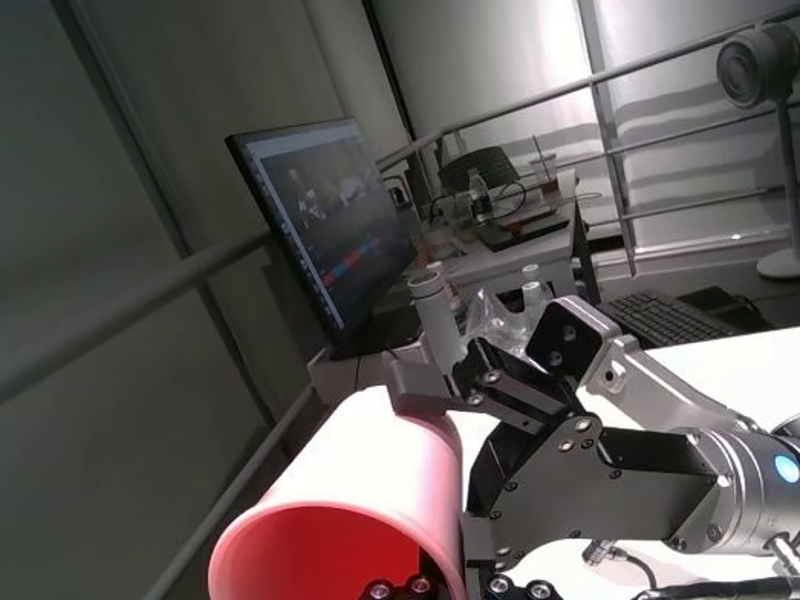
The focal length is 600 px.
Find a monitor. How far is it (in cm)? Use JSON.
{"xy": [314, 182], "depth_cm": 112.0}
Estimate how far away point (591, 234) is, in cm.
330.9
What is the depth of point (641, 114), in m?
2.927
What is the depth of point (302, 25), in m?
2.252
